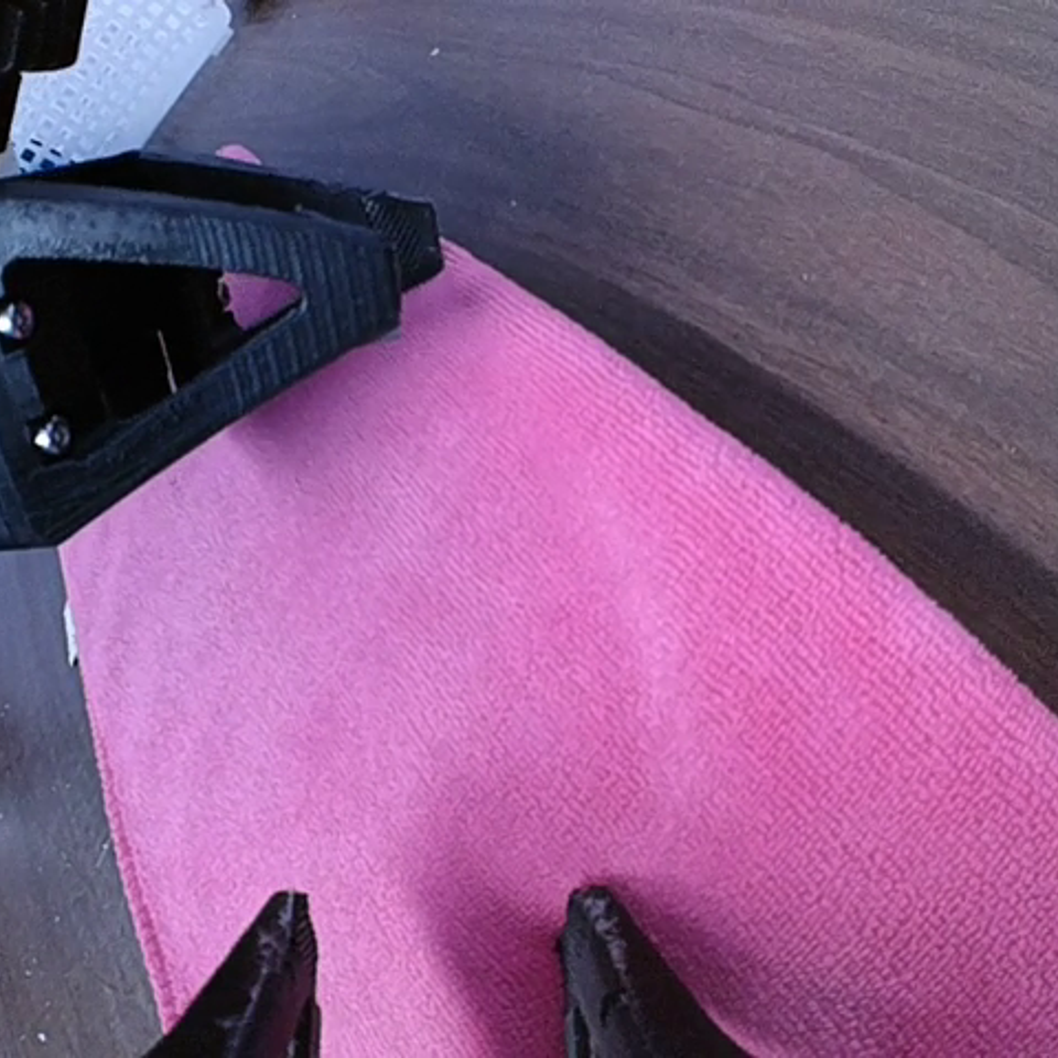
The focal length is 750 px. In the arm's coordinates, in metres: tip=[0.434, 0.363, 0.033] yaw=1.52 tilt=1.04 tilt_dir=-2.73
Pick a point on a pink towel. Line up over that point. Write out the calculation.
Pink towel: pixel (474, 638)
Going straight down, the gripper lands at: (486, 920)
Gap right in the image ~ 0.001 m
Gap up in the image ~ 0.045 m
Image right, in the arm's axes = (cos(yaw), sin(yaw)) = (cos(1.52), sin(1.52)) = (0.051, 0.999)
Image up, in the arm's axes = (-sin(yaw), cos(yaw)) = (-0.999, 0.051)
Move = gap right * image right + gap up * image up = 0.001 * (0.051, 0.999) + 0.045 * (-0.999, 0.051) = (-0.045, 0.003) m
Goal = tip + move = (0.434, 0.363) + (-0.045, 0.003) = (0.389, 0.366) m
Length of the move = sqrt((-0.045)**2 + 0.003**2) = 0.045 m
Lined up to begin with (within 0.02 m)? 0.045 >= 0.02, so no
